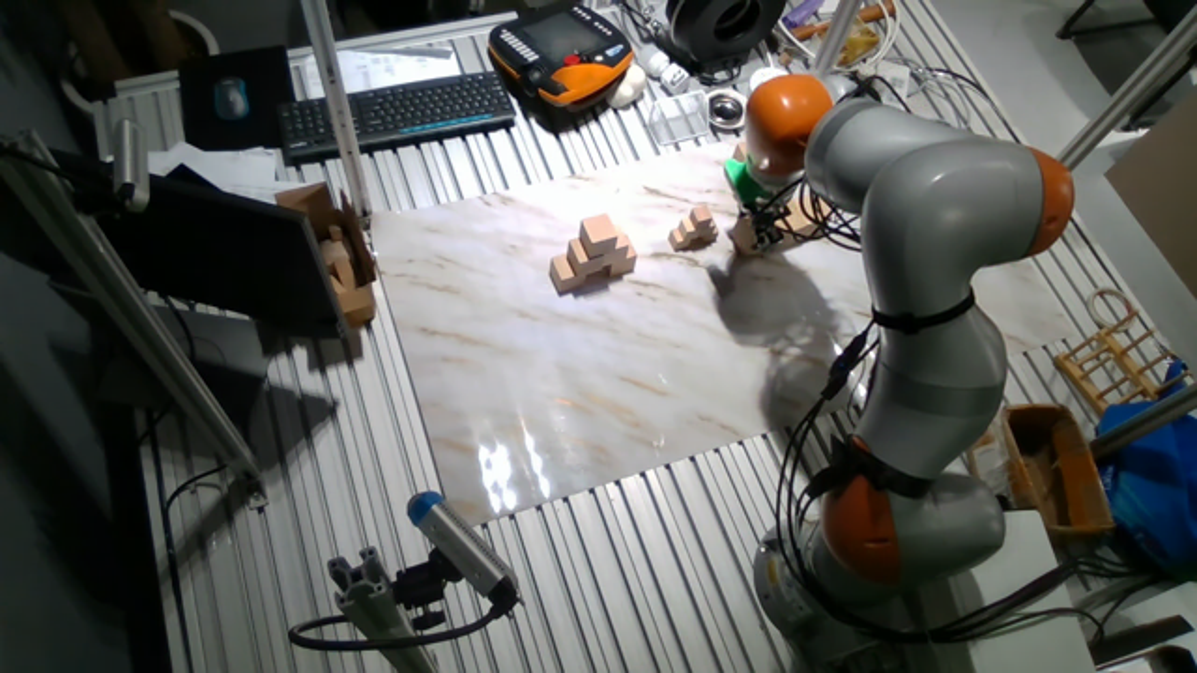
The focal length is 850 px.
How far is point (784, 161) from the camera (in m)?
1.210
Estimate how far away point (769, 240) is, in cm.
146.1
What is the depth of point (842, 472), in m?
0.981
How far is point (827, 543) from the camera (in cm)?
98.6
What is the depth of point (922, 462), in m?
0.926
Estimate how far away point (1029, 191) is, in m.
0.827
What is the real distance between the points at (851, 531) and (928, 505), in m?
0.089
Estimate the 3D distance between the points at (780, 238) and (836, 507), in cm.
61.0
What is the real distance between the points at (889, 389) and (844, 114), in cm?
34.3
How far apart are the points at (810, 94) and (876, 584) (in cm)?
64.3
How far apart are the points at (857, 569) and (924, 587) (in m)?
0.079
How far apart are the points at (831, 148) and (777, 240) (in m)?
0.446
